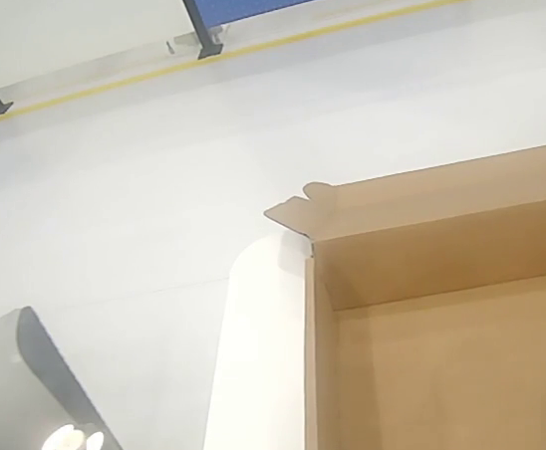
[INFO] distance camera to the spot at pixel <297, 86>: 2.60 meters
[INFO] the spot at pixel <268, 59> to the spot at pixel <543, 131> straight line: 1.72 meters
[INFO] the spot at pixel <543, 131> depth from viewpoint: 1.72 meters
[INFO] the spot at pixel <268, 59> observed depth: 2.99 meters
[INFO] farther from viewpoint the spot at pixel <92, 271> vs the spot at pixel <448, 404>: The spot at pixel <92, 271>
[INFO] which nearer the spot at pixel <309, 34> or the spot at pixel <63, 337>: The spot at pixel <63, 337>
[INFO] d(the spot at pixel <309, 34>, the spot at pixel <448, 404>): 3.06 meters
